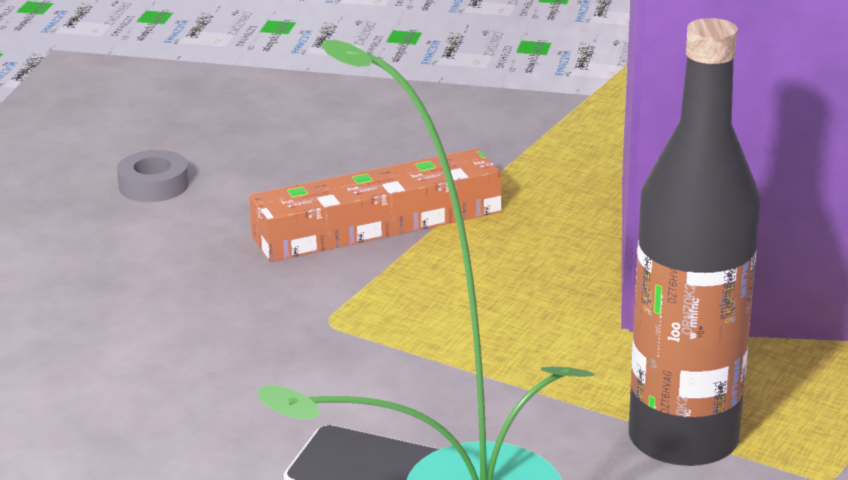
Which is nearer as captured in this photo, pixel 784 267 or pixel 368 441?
pixel 368 441

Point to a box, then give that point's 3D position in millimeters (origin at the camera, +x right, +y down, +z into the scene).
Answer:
(372, 204), at (-41, -29, 1523)

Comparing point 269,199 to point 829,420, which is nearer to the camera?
point 829,420

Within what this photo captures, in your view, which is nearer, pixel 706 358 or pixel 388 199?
pixel 706 358

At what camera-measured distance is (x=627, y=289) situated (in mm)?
1402

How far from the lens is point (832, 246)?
1364mm

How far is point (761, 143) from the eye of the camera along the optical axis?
132.9 cm

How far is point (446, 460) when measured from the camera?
3.733ft

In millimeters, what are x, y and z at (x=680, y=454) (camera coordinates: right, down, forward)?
(171, 143, 1266)

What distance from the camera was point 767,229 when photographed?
1.362 m

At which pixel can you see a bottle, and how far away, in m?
(695, 270), 1.195 m

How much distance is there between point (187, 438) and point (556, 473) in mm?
300

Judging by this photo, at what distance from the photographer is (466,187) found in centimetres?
155.1

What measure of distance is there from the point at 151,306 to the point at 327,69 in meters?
1.950

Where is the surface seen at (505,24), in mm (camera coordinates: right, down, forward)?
(152, -402, 3539)

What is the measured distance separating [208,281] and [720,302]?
45.3 centimetres

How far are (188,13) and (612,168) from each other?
6.825 feet

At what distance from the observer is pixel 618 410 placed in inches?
52.23

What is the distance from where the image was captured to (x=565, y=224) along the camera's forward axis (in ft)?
5.115
